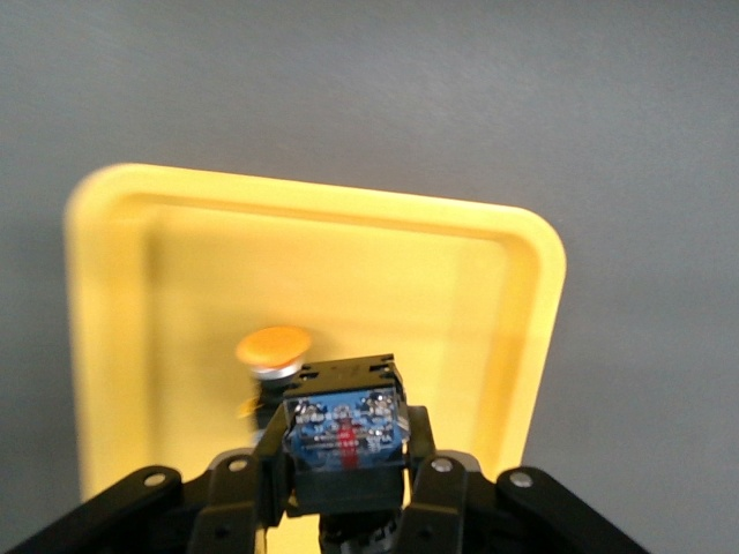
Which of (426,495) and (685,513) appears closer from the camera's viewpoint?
(426,495)

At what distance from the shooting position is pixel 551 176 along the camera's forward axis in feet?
0.874

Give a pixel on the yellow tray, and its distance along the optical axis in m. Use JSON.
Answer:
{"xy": [509, 346], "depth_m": 0.279}

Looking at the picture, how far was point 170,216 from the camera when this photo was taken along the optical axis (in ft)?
0.842

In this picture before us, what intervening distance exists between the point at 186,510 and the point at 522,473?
8.2 centimetres

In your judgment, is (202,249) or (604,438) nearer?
(202,249)

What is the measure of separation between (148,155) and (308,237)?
101 millimetres

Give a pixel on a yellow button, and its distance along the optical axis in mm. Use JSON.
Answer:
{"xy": [275, 346], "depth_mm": 259}

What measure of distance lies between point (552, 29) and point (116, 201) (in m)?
0.252

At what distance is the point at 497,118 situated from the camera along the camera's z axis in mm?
256

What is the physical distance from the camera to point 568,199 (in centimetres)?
27.1

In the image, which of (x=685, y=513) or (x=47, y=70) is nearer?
(x=47, y=70)

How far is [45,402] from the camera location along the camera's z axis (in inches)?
11.35

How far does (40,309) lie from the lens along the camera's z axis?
0.893 ft

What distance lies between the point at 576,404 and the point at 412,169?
0.198 m

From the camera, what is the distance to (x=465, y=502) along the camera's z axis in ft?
0.338

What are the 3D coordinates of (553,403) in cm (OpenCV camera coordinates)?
(12.5, 8.6, 30.7)

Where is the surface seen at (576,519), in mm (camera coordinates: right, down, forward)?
(43, 51, 93)

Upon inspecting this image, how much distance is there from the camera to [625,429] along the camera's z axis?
316 millimetres
